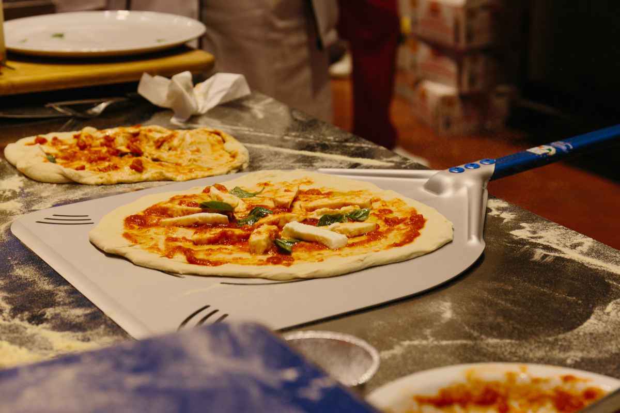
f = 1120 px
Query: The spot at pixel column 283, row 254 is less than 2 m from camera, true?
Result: yes
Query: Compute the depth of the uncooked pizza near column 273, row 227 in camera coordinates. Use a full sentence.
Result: Seen from the camera, the uncooked pizza near column 273, row 227 lies at a depth of 0.975 m.
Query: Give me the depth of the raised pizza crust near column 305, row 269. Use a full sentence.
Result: Seen from the camera, the raised pizza crust near column 305, row 269 lies at a depth of 0.914 m.
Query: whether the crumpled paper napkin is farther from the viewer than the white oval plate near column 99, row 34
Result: no
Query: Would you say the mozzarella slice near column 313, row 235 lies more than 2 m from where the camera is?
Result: no
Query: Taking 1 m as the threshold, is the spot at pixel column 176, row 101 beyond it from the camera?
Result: yes
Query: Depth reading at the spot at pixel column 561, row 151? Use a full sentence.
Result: From the lens, the spot at pixel column 561, row 151 is about 1.065 m away.
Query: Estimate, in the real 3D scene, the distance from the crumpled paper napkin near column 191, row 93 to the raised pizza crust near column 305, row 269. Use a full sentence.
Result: In the real scene, the crumpled paper napkin near column 191, row 93 and the raised pizza crust near column 305, row 269 are separated by 0.502 m, point to point.
